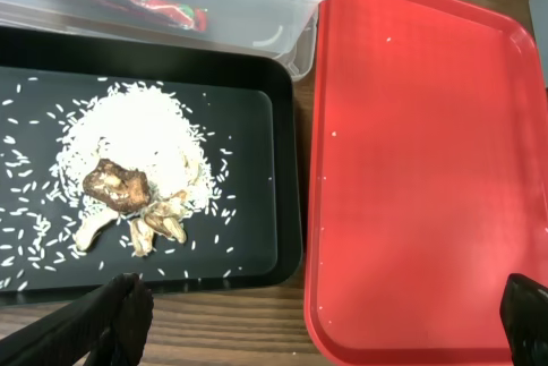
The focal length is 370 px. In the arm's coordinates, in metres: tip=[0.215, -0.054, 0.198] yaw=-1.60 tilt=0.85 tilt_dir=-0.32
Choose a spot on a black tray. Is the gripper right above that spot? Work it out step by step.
Black tray: pixel (243, 110)
Going straight down, the gripper lands at: (237, 294)
Gap right in the image ≈ -0.011 m
Gap up in the image ≈ 0.158 m
Image right, in the arm's axes = (cos(yaw), sin(yaw)) = (cos(-1.60), sin(-1.60)) = (-0.029, -1.000)
Image up, in the arm's axes = (-sin(yaw), cos(yaw)) = (1.000, -0.029)
Move = gap right × image right + gap up × image up = -0.011 × (-0.029, -1.000) + 0.158 × (1.000, -0.029) = (0.158, 0.006) m
Target = tip + move = (0.215, -0.054) + (0.158, 0.006) = (0.373, -0.048) m
Length of the move = √(0.158² + 0.006²) = 0.158 m
Lined up (within 0.02 m)? 0.158 ≥ 0.02, so no
